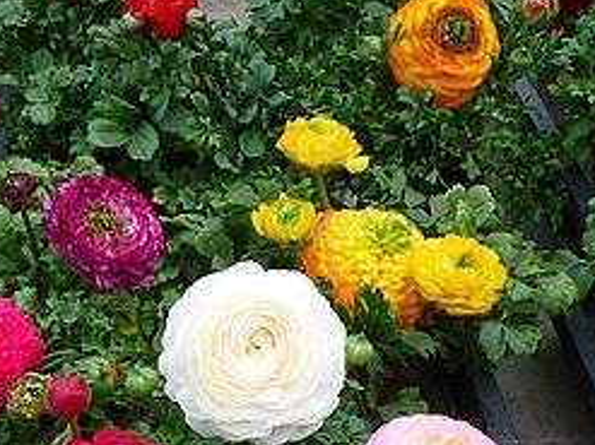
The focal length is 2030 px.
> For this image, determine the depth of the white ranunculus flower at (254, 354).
98.9 cm.
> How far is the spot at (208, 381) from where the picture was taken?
99.1 cm.
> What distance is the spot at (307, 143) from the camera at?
116.6 cm.
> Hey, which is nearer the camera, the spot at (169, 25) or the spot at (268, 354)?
The spot at (268, 354).
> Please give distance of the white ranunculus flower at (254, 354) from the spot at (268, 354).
0.7 cm.
